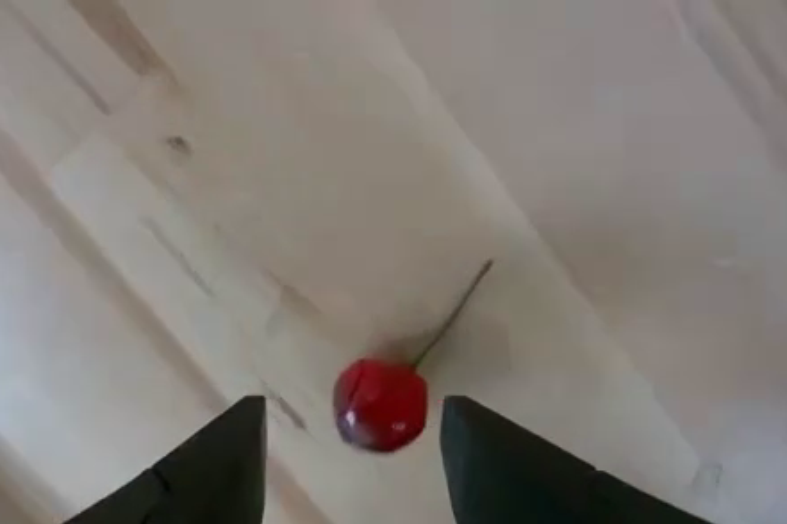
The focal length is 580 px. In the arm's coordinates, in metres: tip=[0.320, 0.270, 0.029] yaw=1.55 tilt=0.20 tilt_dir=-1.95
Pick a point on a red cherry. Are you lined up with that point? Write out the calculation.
Red cherry: pixel (382, 405)
Where the gripper would land: (378, 377)
Offset right in the image ≈ 0.001 m
Offset up in the image ≈ -0.006 m
Image right, in the arm's axes = (cos(yaw), sin(yaw)) = (cos(1.55), sin(1.55)) = (0.021, 1.000)
Image up, in the arm's axes = (-sin(yaw), cos(yaw)) = (-1.000, 0.021)
Move = offset right × image right + offset up × image up = 0.001 × (0.021, 1.000) + (-0.006) × (-1.000, 0.021) = (0.006, 0.001) m
Target = tip + move = (0.320, 0.270) + (0.006, 0.001) = (0.326, 0.271) m
Length of the move = √(0.006² + 0.001²) = 0.006 m
Lined up (within 0.02 m)? 0.006 < 0.02, so yes
